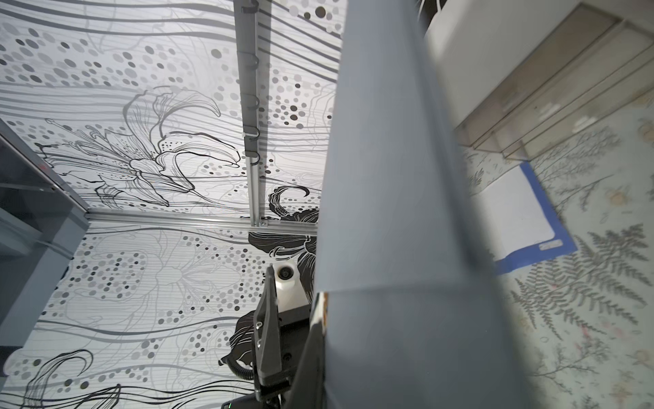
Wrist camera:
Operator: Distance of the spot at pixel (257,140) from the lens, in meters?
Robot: 0.517 m
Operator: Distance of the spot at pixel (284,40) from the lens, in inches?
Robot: 15.5 in
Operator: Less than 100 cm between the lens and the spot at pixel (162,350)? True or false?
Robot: True
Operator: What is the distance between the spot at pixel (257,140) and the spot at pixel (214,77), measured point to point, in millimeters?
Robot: 135 mm
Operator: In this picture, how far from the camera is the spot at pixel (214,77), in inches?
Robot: 17.1 in
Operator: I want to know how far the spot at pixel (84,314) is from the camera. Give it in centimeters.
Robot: 63.0 cm
